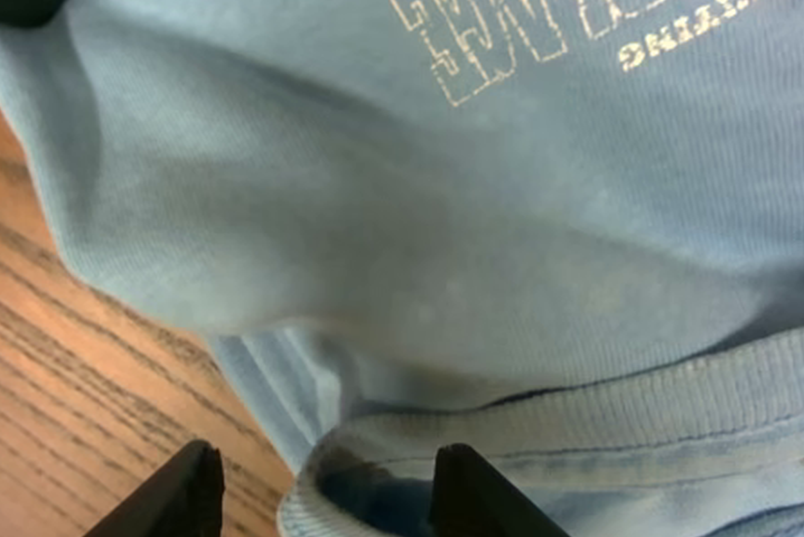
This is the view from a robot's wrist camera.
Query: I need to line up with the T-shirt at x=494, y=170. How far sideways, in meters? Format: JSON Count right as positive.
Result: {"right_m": 0.031}
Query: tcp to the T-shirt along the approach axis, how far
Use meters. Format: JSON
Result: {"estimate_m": 0.033}
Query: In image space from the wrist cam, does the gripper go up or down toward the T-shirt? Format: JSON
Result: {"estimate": "up"}
